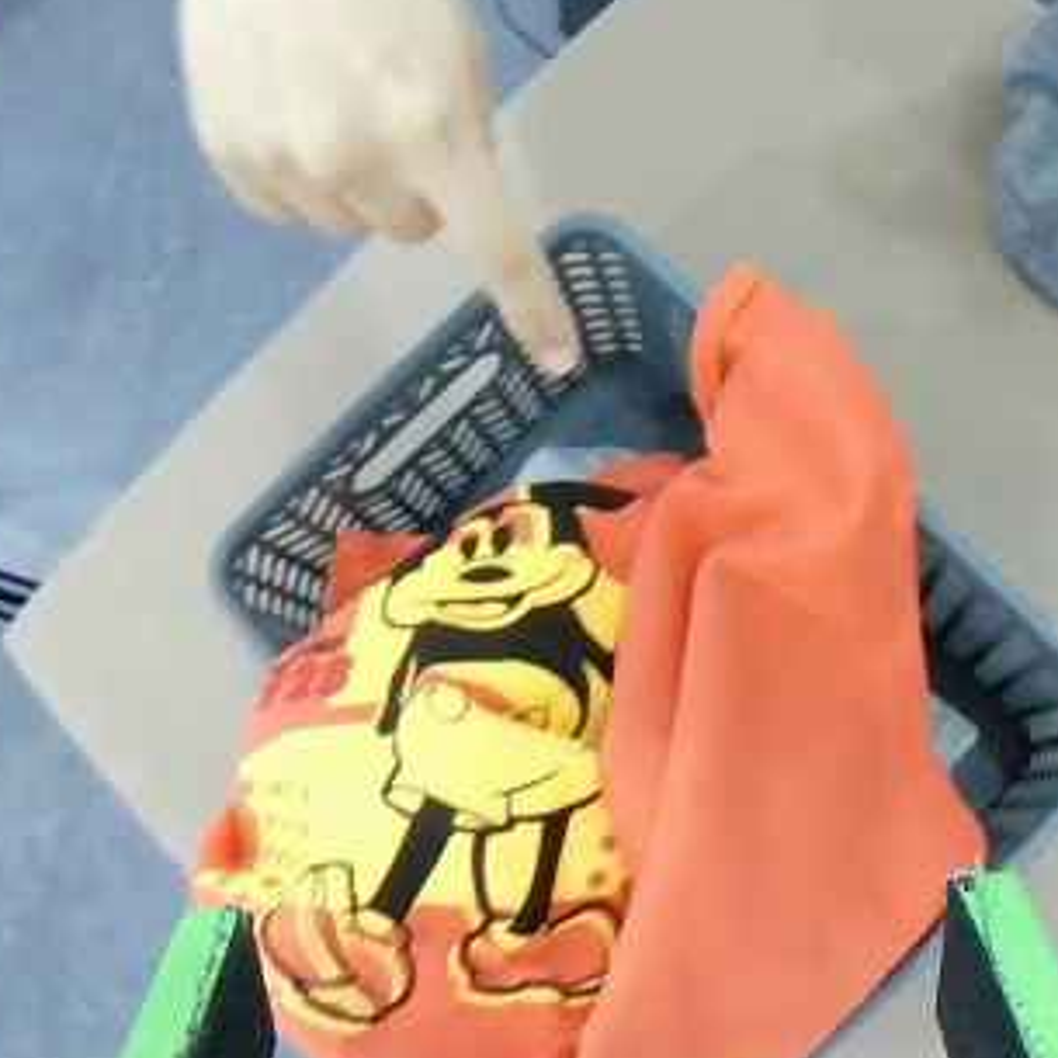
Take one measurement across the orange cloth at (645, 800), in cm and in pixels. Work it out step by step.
Physical span ≈ 23.0 cm
Edges: (457, 527), (813, 1045)
Apparent span = √((813 - 457)² + (1045 - 527)²) = 629 px
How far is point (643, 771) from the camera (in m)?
0.407
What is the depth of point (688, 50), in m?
0.653
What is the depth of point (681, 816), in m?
0.381
